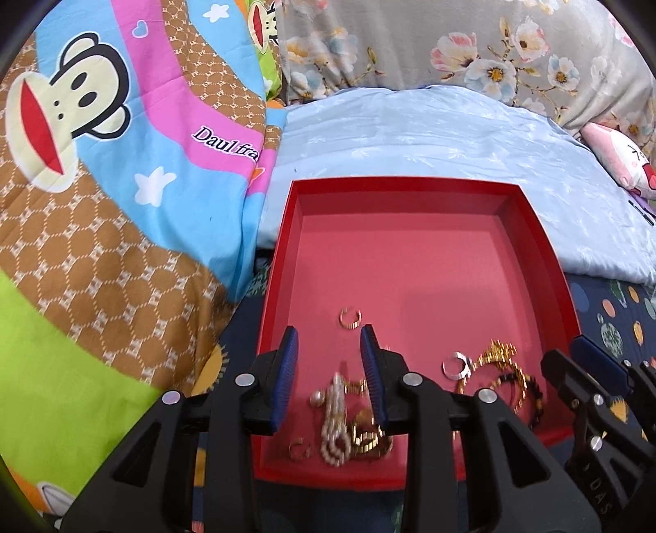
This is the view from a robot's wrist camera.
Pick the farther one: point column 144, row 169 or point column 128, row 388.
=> point column 144, row 169
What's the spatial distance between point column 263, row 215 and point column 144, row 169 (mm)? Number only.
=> 171
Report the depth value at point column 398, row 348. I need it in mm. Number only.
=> 181
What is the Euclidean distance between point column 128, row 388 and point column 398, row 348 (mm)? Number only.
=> 220
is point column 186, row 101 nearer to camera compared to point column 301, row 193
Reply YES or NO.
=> NO.
